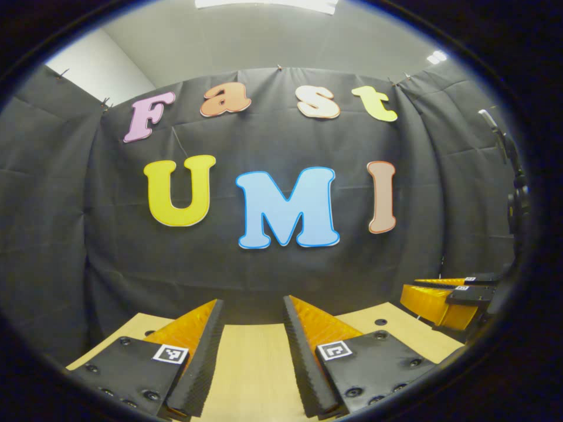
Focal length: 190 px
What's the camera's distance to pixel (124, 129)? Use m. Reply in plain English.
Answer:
The image puts pixel (124, 129) at a depth of 0.592 metres.
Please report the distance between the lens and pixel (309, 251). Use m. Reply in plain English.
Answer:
The estimated depth of pixel (309, 251) from the camera is 0.677 metres.
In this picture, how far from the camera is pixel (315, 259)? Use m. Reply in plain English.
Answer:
Pixel (315, 259) is at a depth of 0.681 metres.
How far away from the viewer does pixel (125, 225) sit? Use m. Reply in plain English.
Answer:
The range from the camera to pixel (125, 225) is 0.598 metres.
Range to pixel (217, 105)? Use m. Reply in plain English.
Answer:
The depth of pixel (217, 105) is 0.629 metres.
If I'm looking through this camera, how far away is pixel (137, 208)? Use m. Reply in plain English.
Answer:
The camera sees pixel (137, 208) at a depth of 0.610 metres.
